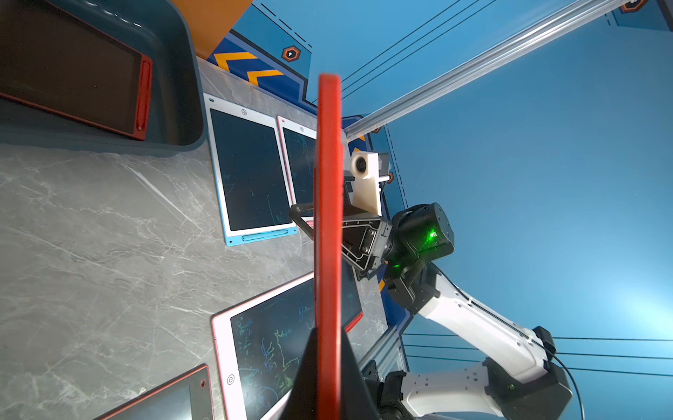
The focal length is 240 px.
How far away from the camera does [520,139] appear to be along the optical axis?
26.78 inches

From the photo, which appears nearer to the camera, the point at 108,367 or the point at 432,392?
the point at 108,367

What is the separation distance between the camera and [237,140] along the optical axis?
0.494 metres

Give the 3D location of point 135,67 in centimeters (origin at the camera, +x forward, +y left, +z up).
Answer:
(36.8, 30.2, 20.4)

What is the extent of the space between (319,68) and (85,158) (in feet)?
1.668

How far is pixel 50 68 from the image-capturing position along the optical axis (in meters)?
0.285

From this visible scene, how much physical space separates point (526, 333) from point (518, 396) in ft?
0.286

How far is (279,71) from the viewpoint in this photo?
1.954 feet

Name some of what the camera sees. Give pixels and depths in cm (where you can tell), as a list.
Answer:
- red strip (329, 218)
- box (181, 73): 39.0 cm

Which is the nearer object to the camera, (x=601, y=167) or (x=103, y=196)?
(x=103, y=196)

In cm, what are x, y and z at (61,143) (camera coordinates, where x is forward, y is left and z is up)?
(27.4, 31.2, 6.9)

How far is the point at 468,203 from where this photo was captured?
0.755 meters

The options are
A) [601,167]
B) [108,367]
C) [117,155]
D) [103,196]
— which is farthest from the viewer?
[601,167]

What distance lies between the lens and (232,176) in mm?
466

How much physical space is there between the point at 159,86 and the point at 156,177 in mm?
152

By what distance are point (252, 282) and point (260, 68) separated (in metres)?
0.465

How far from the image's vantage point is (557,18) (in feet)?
2.009

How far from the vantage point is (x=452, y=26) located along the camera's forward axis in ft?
1.903
